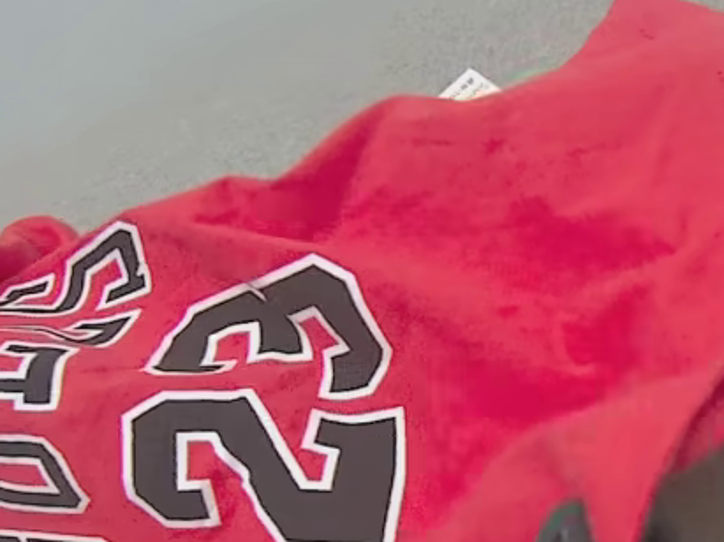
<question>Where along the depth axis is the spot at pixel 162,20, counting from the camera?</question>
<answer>approx. 0.863 metres</answer>
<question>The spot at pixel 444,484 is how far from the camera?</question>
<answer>approx. 0.200 metres</answer>
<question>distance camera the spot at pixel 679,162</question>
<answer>approx. 0.201 metres</answer>
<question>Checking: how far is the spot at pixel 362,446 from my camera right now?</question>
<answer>approx. 0.219 metres</answer>
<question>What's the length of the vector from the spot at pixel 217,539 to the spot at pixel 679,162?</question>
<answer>approx. 0.149 metres</answer>
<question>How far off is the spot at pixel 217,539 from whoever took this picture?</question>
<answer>approx. 0.229 metres</answer>
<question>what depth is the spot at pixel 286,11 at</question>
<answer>approx. 0.817 metres</answer>
